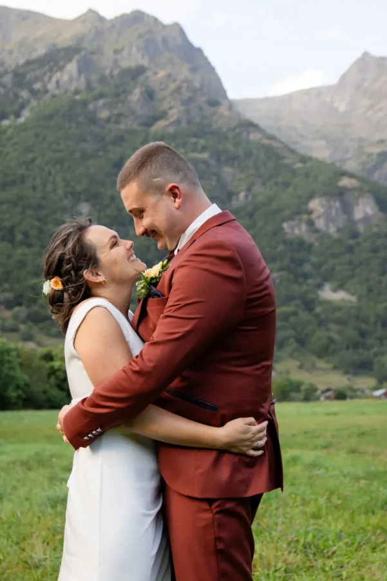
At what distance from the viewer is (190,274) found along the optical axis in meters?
2.68

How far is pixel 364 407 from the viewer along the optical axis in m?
24.1

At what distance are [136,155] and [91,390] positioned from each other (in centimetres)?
110

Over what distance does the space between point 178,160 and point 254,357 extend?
3.17ft

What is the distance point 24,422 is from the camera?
80.4 feet

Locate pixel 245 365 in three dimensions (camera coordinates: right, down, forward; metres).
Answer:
(0.22, 0.32, 2.84)

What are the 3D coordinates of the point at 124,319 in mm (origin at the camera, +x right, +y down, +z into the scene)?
(-322, 134, 3103)

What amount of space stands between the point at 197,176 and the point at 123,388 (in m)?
1.17

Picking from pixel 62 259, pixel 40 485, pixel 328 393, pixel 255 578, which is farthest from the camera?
pixel 328 393

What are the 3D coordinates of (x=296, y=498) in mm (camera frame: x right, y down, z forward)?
(1263, 2546, 8166)

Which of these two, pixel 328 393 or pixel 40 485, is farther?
pixel 328 393

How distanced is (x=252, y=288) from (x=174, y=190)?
0.61 metres

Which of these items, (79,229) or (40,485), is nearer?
(79,229)

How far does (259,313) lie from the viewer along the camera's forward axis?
2865 millimetres

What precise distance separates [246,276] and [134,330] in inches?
26.7

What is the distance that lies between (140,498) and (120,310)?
2.99 feet

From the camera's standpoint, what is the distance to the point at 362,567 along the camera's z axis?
5.44 metres

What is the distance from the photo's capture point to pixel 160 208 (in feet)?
10.1

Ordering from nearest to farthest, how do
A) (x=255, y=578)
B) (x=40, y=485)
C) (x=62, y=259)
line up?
(x=62, y=259) → (x=255, y=578) → (x=40, y=485)

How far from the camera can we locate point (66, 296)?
3.22 meters

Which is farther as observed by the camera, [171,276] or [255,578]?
[255,578]

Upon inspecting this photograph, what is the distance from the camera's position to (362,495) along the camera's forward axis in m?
8.13

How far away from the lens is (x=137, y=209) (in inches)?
123
